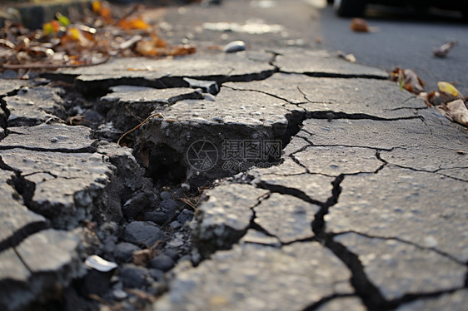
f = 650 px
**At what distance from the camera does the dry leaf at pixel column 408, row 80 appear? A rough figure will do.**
1.28m

